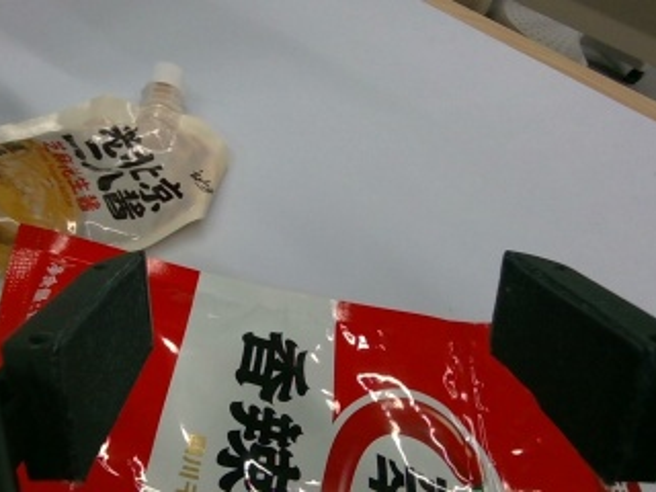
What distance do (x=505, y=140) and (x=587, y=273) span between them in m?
0.10

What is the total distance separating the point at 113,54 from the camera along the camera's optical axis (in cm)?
25.6

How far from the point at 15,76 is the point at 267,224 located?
0.16 m

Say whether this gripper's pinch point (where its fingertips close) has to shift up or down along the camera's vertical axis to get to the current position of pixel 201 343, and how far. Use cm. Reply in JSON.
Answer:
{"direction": "down", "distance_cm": 2.5}

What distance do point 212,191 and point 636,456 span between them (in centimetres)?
16.9

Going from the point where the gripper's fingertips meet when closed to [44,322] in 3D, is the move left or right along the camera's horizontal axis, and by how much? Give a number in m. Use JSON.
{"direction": "left", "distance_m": 0.040}

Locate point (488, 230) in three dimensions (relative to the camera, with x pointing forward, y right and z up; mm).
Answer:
(238, 82, 8)

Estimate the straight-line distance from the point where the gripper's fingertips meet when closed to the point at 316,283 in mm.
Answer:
79

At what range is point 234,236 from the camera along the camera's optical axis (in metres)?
0.20

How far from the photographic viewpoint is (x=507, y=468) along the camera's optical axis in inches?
6.22

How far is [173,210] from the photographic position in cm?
18.9

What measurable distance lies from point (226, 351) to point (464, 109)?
0.773 ft

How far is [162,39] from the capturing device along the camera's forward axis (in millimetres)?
277

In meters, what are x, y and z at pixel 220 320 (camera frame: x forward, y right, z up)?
(0.159, -0.039, -0.027)

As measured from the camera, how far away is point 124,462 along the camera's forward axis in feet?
0.39

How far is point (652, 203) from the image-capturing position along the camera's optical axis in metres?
0.29

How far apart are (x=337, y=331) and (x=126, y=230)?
0.10 meters

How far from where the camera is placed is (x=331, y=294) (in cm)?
19.0

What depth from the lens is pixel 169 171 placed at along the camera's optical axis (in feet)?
0.67

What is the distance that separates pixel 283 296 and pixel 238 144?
96 mm

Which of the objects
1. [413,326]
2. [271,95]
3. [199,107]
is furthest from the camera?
[271,95]

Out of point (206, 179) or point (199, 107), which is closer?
point (206, 179)

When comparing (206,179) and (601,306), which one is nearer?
(601,306)

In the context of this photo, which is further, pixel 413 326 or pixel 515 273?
pixel 413 326

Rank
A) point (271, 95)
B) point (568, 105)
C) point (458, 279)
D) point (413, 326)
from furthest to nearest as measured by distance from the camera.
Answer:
point (568, 105) → point (271, 95) → point (458, 279) → point (413, 326)

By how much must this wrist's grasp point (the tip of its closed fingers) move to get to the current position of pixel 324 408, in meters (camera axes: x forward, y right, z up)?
(0.044, 0.001, -0.049)

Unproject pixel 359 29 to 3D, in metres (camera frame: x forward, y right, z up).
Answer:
(0.343, 0.023, 0.165)
